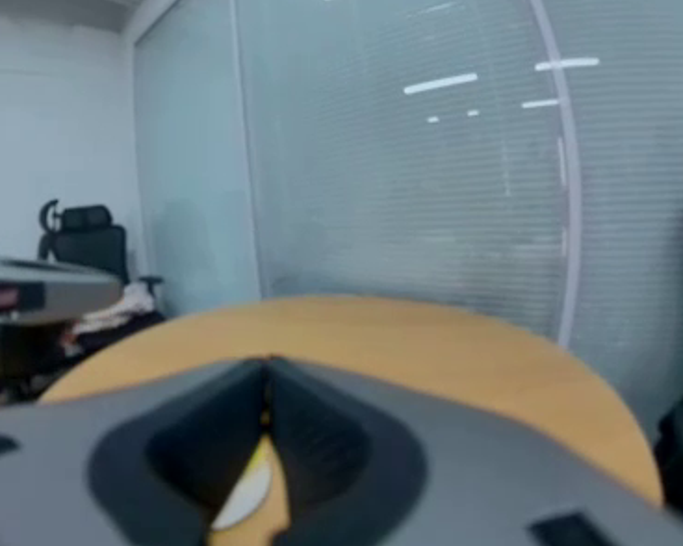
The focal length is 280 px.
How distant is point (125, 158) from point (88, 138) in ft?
1.004

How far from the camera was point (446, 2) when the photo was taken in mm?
592

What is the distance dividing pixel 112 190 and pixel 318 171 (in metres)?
1.566

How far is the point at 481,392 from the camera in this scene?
0.462m

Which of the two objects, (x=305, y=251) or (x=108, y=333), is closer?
(x=305, y=251)

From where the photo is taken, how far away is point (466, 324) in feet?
2.310

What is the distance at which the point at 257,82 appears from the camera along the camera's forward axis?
3.013ft

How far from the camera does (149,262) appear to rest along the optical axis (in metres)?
1.630

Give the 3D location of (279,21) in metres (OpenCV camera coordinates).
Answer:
(-0.183, -0.959, 0.798)

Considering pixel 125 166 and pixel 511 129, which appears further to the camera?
pixel 125 166

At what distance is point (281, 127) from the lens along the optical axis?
935 mm

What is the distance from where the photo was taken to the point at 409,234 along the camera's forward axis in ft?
2.817

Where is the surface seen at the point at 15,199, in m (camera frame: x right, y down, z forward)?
(-1.872, -0.354, 0.894)

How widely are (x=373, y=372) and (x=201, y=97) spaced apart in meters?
1.360

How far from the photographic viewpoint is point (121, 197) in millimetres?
1492

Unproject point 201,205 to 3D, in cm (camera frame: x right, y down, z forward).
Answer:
(-68.8, -32.8, 123.7)

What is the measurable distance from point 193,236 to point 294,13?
1.156 metres

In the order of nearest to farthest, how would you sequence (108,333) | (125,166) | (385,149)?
(385,149) → (108,333) → (125,166)

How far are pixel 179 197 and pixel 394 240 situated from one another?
45.82 inches

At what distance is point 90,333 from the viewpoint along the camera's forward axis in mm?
1080

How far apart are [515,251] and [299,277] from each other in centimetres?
71.5

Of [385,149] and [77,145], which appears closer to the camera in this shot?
[385,149]

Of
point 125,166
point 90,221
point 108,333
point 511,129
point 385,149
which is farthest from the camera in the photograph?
point 125,166
